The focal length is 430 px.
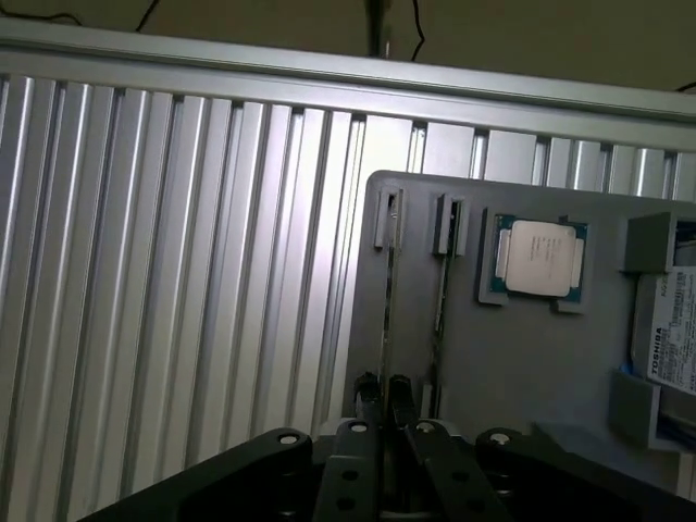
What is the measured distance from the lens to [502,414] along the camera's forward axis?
25.6cm

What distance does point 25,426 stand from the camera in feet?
0.895

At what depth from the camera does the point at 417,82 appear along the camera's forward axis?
0.274 meters

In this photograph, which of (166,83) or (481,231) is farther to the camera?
(166,83)

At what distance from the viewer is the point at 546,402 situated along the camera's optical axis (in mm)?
255

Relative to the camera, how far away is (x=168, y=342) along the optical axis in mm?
272

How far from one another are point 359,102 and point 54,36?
20.3 centimetres

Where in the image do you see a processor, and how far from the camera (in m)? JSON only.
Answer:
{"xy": [541, 258], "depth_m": 0.245}

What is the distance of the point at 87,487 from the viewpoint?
270mm

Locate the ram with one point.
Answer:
[389,295]

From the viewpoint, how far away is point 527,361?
0.842 ft

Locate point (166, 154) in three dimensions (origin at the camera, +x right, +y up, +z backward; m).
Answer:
(-0.118, 0.073, -0.280)

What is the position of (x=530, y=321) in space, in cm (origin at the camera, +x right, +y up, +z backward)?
(11.0, -3.3, -25.7)

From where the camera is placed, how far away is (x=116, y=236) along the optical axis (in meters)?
0.277

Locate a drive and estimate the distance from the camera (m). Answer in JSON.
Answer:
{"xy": [670, 337], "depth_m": 0.217}

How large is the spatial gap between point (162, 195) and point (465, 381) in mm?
225

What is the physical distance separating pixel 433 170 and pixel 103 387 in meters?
0.253

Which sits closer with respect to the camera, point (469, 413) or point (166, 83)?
point (469, 413)

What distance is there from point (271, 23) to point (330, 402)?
1.179m

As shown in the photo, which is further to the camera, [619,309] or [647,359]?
[619,309]
